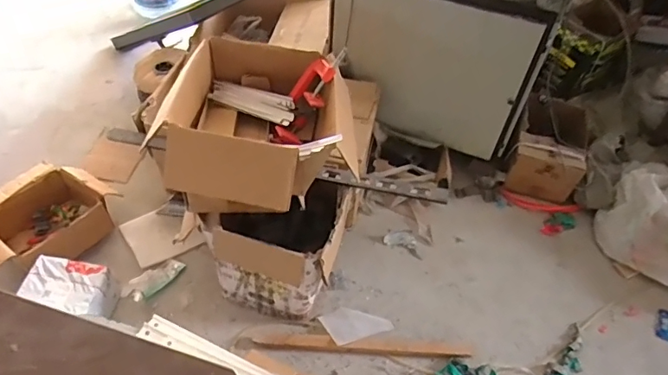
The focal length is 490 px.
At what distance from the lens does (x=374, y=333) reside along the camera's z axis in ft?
5.098

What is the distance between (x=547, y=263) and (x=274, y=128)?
1.179 m

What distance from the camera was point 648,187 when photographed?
1.687m

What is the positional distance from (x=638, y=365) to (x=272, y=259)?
46.85 inches

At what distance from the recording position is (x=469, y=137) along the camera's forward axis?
1.911 meters

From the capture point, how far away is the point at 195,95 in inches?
51.15

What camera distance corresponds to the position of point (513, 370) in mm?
1504

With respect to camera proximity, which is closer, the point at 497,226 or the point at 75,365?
the point at 75,365

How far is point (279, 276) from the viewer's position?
56.20 inches

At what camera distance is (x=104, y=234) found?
66.82 inches

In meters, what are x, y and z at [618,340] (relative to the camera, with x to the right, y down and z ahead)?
(0.917, 0.497, 1.597)

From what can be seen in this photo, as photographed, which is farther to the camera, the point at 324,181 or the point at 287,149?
the point at 324,181

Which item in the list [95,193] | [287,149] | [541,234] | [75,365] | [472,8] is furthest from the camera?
[541,234]

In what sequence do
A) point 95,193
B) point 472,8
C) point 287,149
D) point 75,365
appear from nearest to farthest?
point 75,365 → point 287,149 → point 472,8 → point 95,193

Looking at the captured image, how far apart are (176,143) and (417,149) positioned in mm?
1064

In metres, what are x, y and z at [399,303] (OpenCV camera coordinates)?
(0.217, 0.387, 1.633)

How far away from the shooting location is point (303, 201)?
4.604ft

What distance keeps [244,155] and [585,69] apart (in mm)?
1737

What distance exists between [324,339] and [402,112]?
0.938m

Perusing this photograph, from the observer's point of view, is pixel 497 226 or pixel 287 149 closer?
pixel 287 149

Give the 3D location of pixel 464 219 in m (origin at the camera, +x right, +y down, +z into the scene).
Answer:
(0.511, 0.129, 1.950)

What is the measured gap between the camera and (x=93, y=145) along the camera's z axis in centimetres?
202.1

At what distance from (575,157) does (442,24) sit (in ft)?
2.427
